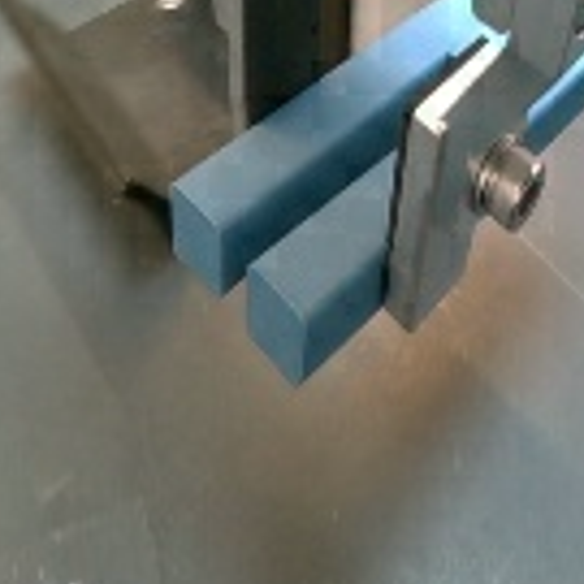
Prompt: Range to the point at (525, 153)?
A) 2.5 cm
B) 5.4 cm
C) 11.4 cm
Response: C

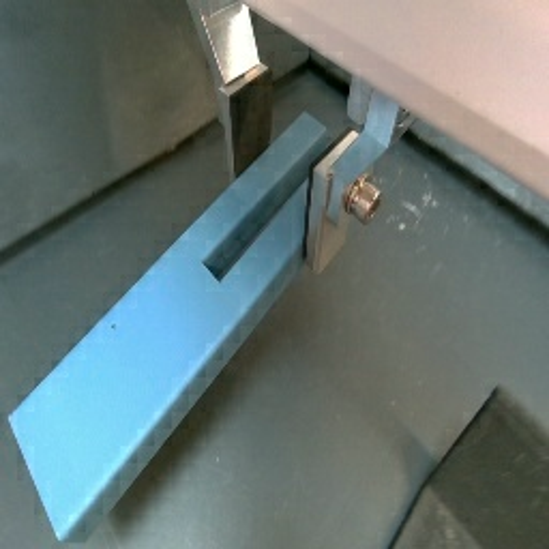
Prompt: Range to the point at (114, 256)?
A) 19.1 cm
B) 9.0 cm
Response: A

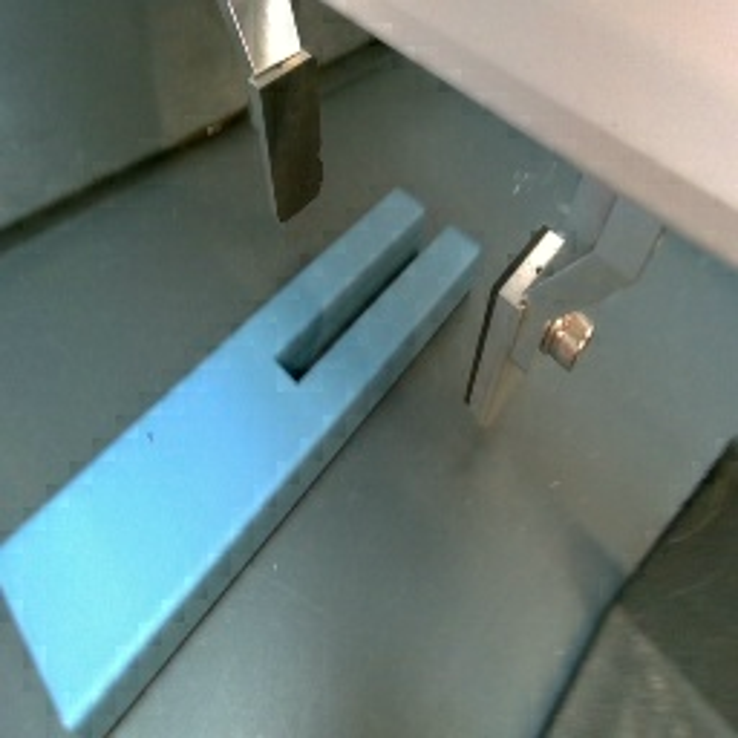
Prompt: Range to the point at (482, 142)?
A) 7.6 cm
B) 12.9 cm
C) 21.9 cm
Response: C

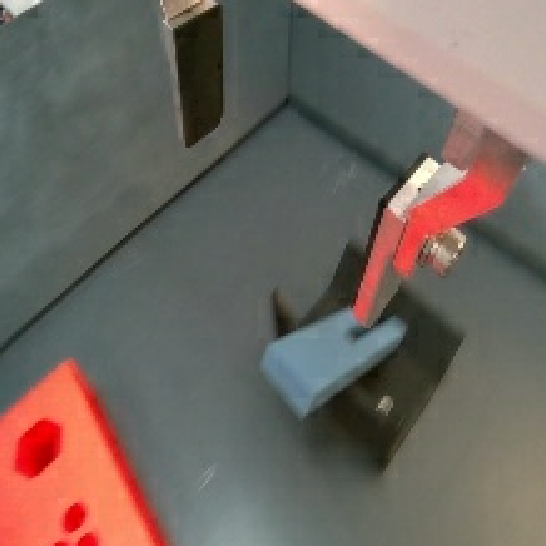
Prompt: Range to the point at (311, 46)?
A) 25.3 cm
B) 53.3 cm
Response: B

